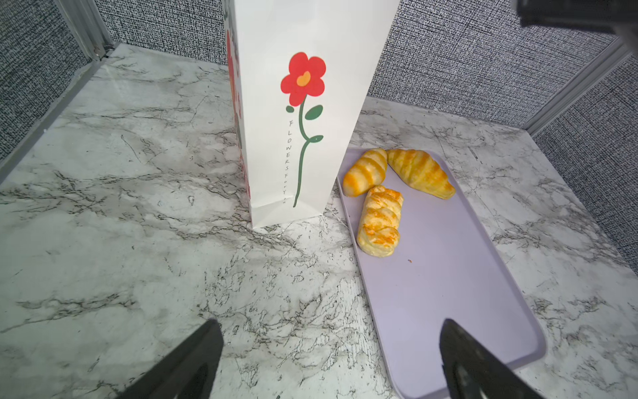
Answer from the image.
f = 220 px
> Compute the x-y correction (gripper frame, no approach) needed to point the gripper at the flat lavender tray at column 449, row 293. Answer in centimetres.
Aligning the claw with the flat lavender tray at column 449, row 293 in gripper coordinates takes 18.8 cm right and 18.1 cm down.
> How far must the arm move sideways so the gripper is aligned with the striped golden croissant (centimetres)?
17.5 cm right to line up with the striped golden croissant.
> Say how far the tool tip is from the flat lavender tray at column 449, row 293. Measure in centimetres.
Looks like 32.0 cm.
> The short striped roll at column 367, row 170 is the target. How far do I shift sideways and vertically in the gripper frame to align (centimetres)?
The alignment correction needed for the short striped roll at column 367, row 170 in the tool frame is 7.3 cm right and 3.9 cm down.
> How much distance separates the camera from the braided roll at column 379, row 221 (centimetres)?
Roughly 32.8 cm from the viewpoint.
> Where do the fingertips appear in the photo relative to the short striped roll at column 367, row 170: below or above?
In the photo, the fingertips are below the short striped roll at column 367, row 170.
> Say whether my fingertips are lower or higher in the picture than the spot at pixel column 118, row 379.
The fingertips are higher in the picture.
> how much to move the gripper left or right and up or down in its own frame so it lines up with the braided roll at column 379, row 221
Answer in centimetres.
The in-plane displacement from the gripper axis to the braided roll at column 379, row 221 amounts to 7.9 cm right and 8.1 cm down.
